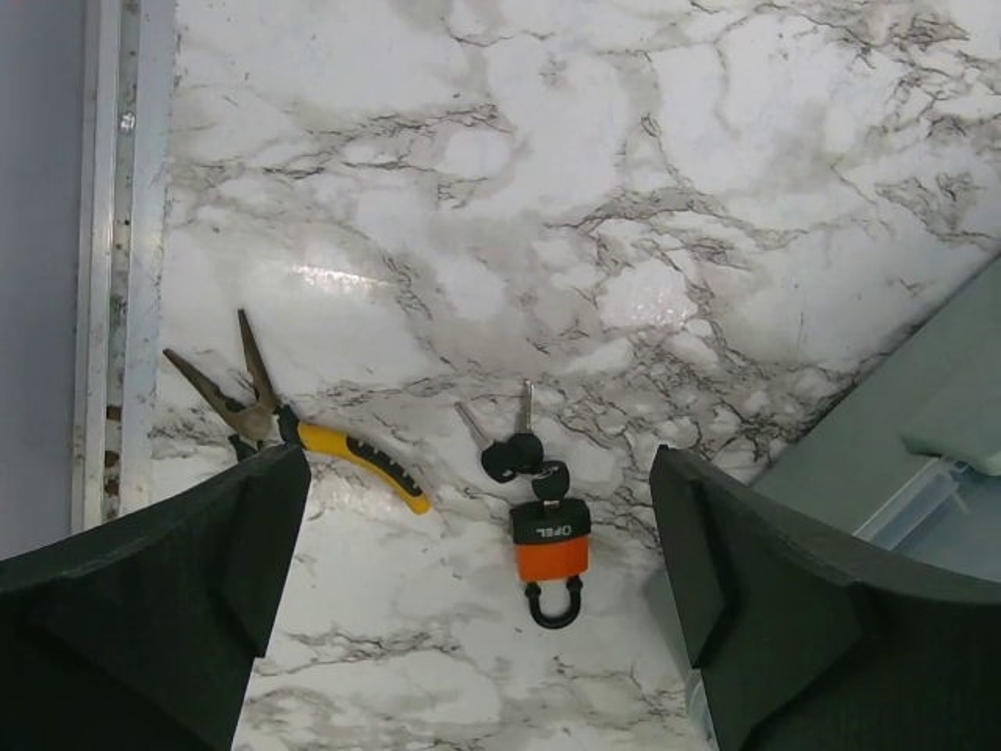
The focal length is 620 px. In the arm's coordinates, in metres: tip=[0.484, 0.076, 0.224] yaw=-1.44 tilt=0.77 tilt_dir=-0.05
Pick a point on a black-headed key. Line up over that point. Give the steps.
Black-headed key: pixel (498, 460)
Spot straight below the gripper: (433, 373)
Gap right in the picture ≈ 0.037 m
Gap up in the picture ≈ -0.051 m
Picture right, in the arm's axes = (cos(yaw), sin(yaw)) = (cos(-1.44), sin(-1.44)) = (0.130, -0.991)
Picture up, in the arm's axes = (-sin(yaw), cos(yaw)) = (0.991, 0.130)
Move = gap right * picture right + gap up * picture up = 0.037 * (0.130, -0.991) + (-0.051) * (0.991, 0.130) = (-0.046, -0.043) m
New position = tip + move = (0.484, 0.076) + (-0.046, -0.043) = (0.438, 0.033) m
Length of the move = sqrt((-0.046)^2 + (-0.043)^2) = 0.063 m
Already lined up (within 0.02 m)? 0.063 >= 0.02, so no
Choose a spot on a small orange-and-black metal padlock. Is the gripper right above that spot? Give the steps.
Small orange-and-black metal padlock: pixel (551, 531)
Spot straight below the gripper: (433, 373)
Gap right in the picture ≈ 0.065 m
Gap up in the picture ≈ -0.089 m
Picture right, in the arm's axes = (cos(yaw), sin(yaw)) = (cos(-1.44), sin(-1.44)) = (0.130, -0.991)
Picture up, in the arm's axes = (-sin(yaw), cos(yaw)) = (0.991, 0.130)
Move = gap right * picture right + gap up * picture up = 0.065 * (0.130, -0.991) + (-0.089) * (0.991, 0.130) = (-0.080, -0.076) m
New position = tip + move = (0.484, 0.076) + (-0.080, -0.076) = (0.404, 0.000) m
Length of the move = sqrt((-0.080)^2 + (-0.076)^2) = 0.110 m
Lined up (within 0.02 m)? 0.110 >= 0.02, so no
